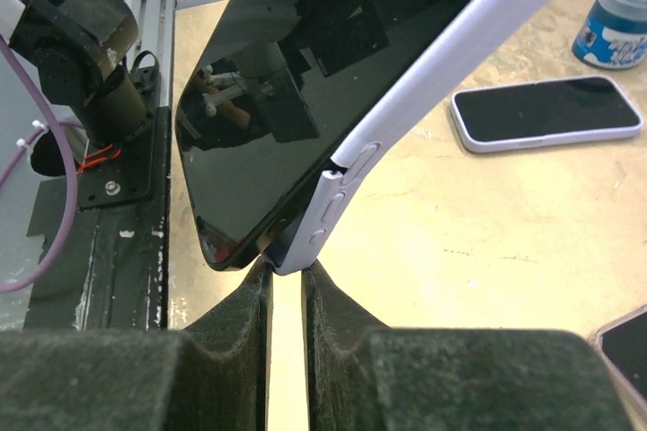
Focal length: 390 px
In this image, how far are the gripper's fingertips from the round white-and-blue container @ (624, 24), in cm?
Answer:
Approx. 41.4cm
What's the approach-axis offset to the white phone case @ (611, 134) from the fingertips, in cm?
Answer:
Approx. 18.5cm
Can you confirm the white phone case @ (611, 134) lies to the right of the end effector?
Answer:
Yes
